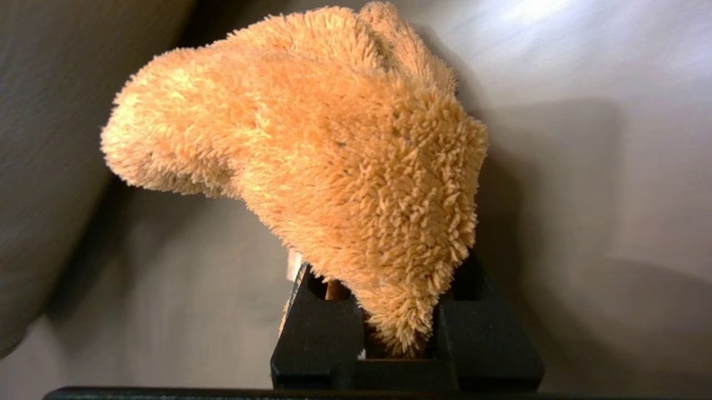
Tell me the distance from the viewpoint to the point at column 19, row 378.
1: 36 cm 2: 25 cm
1

